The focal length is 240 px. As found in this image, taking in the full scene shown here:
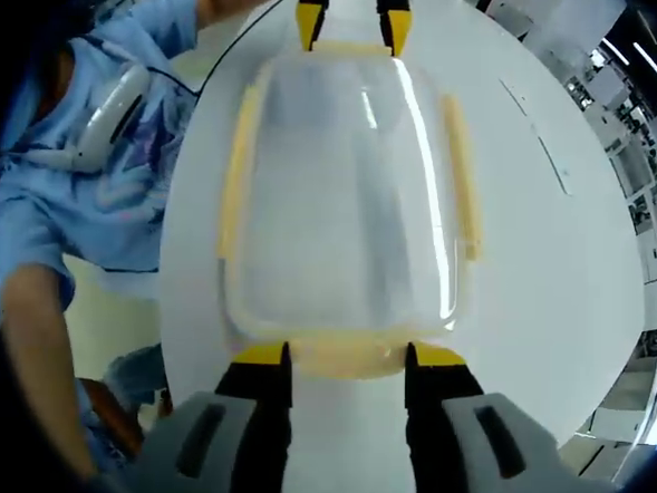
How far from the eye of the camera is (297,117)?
0.233m

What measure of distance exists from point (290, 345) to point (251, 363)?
3.4 cm

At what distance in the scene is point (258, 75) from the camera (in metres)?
0.259

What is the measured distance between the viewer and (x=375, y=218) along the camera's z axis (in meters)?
0.204

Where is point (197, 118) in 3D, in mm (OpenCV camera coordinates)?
(-172, -161, 234)

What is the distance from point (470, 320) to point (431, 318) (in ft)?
0.139

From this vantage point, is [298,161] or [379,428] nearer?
[379,428]

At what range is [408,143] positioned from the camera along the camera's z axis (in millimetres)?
227

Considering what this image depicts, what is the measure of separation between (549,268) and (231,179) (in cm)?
38.4

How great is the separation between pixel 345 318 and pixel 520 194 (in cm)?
26.7

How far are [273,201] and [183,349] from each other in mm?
160

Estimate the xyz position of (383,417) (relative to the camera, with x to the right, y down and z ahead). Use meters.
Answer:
(0.043, 0.147, 0.157)

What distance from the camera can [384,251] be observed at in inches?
7.72

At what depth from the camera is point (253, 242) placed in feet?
0.638

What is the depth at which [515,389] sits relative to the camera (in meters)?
0.158

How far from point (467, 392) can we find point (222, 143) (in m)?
0.284

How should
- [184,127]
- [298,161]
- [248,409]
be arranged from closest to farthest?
[248,409]
[298,161]
[184,127]

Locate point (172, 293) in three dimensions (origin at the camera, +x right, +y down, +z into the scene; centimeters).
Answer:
(-14.5, 4.4, 17.9)

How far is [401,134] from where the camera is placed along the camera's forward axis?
0.748ft

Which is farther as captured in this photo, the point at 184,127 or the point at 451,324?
the point at 184,127

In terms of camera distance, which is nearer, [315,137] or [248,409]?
[248,409]

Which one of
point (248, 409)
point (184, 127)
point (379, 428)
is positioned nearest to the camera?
point (248, 409)

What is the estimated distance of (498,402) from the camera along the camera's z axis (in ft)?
0.150
